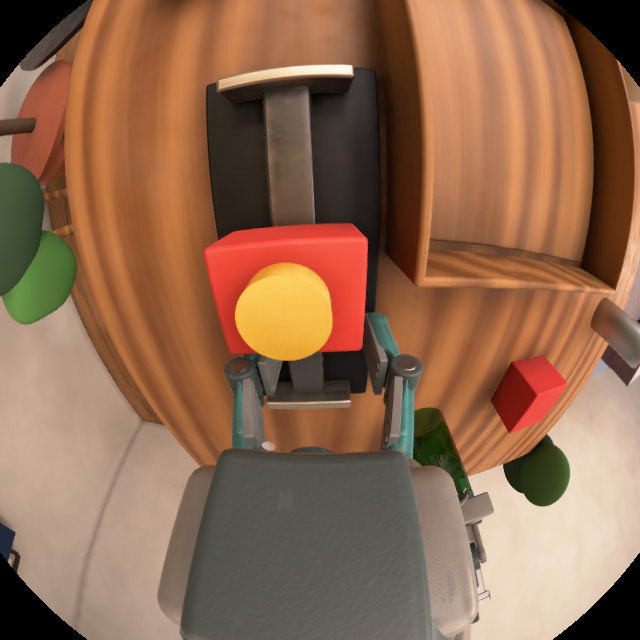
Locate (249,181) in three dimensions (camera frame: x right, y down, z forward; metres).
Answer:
(-0.036, -0.071, 0.104)

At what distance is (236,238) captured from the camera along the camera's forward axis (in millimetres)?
80

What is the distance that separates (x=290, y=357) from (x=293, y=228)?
5.0cm

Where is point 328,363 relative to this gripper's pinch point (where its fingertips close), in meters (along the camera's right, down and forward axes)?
(0.004, 0.017, 0.030)

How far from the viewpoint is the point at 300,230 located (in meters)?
0.084

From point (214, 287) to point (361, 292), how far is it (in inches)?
2.02

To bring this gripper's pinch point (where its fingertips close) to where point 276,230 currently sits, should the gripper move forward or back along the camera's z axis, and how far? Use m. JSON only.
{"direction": "back", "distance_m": 0.048}

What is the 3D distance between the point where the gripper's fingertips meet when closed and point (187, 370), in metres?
0.129

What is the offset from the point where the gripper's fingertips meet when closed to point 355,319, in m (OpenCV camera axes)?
(0.011, -0.013, -0.051)

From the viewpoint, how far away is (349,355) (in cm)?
16.2

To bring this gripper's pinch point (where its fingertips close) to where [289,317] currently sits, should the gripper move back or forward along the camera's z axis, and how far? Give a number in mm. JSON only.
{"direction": "back", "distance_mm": 65}

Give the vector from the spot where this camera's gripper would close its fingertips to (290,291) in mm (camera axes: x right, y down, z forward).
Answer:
(-10, -21, -70)

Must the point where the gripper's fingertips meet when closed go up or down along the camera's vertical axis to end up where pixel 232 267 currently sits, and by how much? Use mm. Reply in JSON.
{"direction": "up", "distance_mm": 31}

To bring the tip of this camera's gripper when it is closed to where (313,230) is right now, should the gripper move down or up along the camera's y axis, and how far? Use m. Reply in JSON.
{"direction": "up", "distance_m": 0.046}

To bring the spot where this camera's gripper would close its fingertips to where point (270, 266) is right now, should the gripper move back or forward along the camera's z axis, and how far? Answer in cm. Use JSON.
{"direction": "back", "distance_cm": 6.3}

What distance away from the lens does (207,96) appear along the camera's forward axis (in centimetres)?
7.6

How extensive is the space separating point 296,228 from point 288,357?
0.049 m

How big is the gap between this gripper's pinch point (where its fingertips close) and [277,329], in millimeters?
66

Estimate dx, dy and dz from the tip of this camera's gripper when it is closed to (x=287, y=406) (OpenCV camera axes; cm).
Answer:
(-2.5, 4.7, 2.1)

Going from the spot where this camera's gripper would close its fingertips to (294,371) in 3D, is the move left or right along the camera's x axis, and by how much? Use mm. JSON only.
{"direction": "left", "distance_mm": 19}
